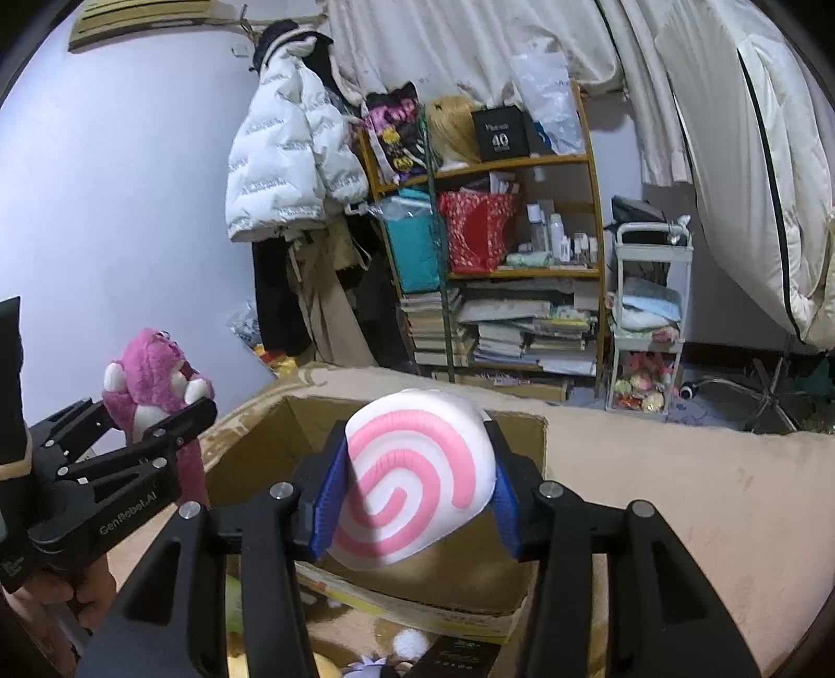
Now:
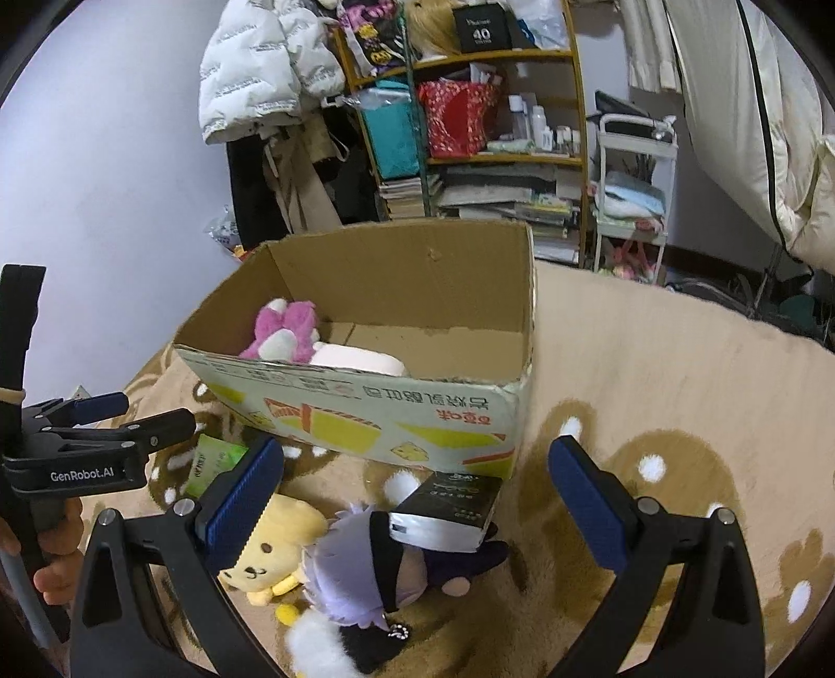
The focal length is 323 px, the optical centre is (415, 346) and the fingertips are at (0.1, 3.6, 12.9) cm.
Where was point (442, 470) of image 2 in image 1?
[446, 635]
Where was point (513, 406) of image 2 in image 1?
[507, 621]
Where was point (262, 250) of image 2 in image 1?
[281, 403]
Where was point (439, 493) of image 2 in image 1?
[443, 662]
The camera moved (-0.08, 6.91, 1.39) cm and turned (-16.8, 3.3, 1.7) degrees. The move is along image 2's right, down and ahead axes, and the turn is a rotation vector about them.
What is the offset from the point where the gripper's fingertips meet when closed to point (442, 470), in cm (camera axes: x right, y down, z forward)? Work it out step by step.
Match in image 1: (446, 635)
Lens distortion: too large to triangulate
Estimated depth ≈ 20.2 cm
Right of the camera ≈ 1.7 cm
Down from the camera ≈ 8.2 cm
Offset = (right, down, depth) - fingertips = (1.7, 8.2, 20.2) - (0.1, 3.6, 12.9) = (1.6, 4.6, 7.3) cm
Between the fingers? no
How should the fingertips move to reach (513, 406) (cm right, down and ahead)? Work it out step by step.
Match in image 1: (507, 621)
Lens distortion: too large to triangulate
Estimated depth ≈ 12.7 cm
Right of the camera ≈ 4.0 cm
Down from the camera ≈ 2.4 cm
Offset = (right, down, depth) - fingertips = (4.0, 2.4, 12.7) - (0.1, 3.6, 12.9) = (3.9, -1.2, -0.2) cm
Between the fingers? maybe
